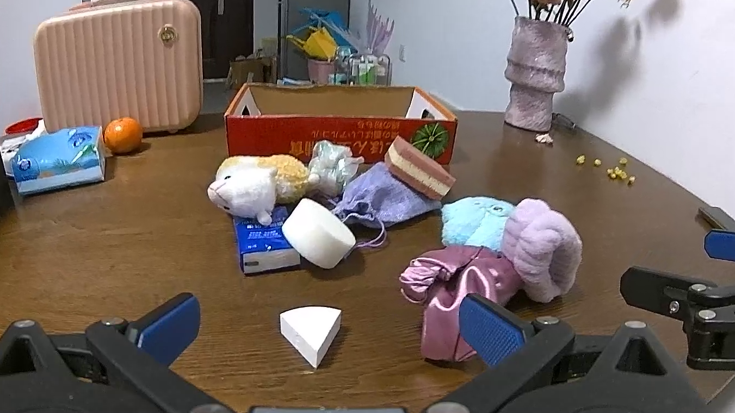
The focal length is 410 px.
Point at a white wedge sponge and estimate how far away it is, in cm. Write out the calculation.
Pixel: (310, 330)
Endpoints: (281, 313), (332, 341)
Size in the image = sqrt((332 - 281)**2 + (341 - 313)**2) = 58 px
True size ~ 4.1 cm
Distance = focal length * true size / size in the image = 410 * 4.1 / 58 = 29.0 cm
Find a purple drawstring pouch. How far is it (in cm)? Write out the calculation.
Pixel: (376, 199)
Endpoints: (363, 173), (397, 222)
Size in the image = sqrt((397 - 363)**2 + (222 - 173)**2) = 60 px
True size ~ 6.5 cm
Distance = focal length * true size / size in the image = 410 * 6.5 / 60 = 44.4 cm
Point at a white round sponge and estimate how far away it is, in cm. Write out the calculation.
Pixel: (316, 234)
Endpoints: (292, 213), (343, 258)
Size in the image = sqrt((343 - 292)**2 + (258 - 213)**2) = 68 px
True size ~ 5.8 cm
Distance = focal length * true size / size in the image = 410 * 5.8 / 68 = 35.0 cm
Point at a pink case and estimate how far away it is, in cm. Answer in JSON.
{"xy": [122, 55], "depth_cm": 58.2}
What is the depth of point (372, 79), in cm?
218.5
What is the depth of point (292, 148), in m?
0.56
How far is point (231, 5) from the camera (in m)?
4.39
